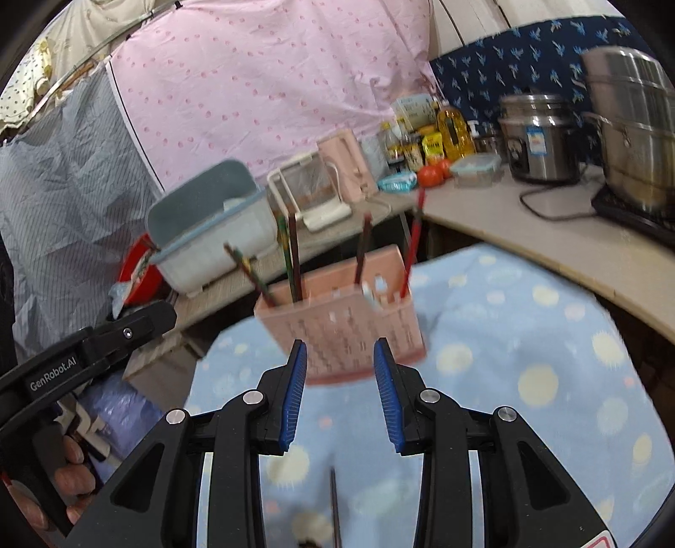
**Tell me how far into the scene the chopstick at column 334, row 506 sits, measured from the camera. In mm, please. Number only.**
202

**Distance from camera: which is greater, the surface at column 291, row 263 or the surface at column 414, row 93?**
surface at column 414, row 93

**the depth at the surface at column 544, row 165, in mm? Number only.**
484

**From the camera, how far is the surface at column 348, row 197, in mm? Number only.**
836

**What is the depth value of the surface at column 400, row 158, in mm? Number only.**
957

